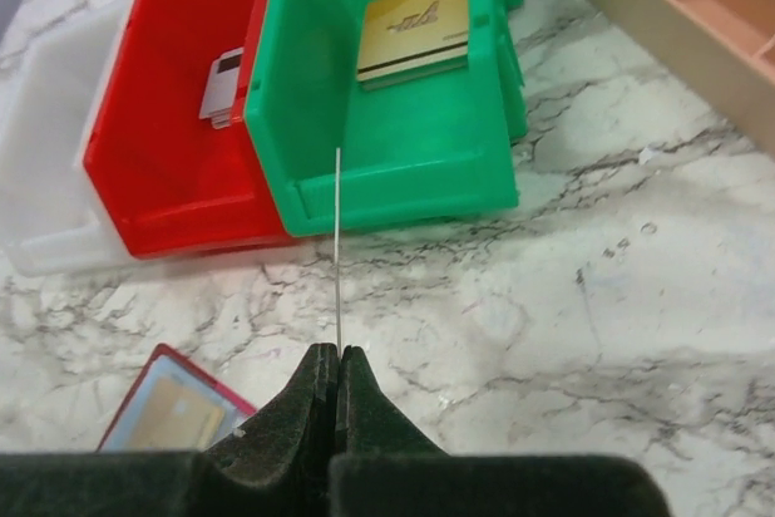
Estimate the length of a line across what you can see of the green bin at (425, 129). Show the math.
Physical size ≈ 13.2 cm
Edges: (245, 110), (524, 110)
Apparent size = 524 - 245 = 279 px
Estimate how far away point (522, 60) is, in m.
0.297
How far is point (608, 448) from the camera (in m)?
0.213
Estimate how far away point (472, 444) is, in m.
0.238
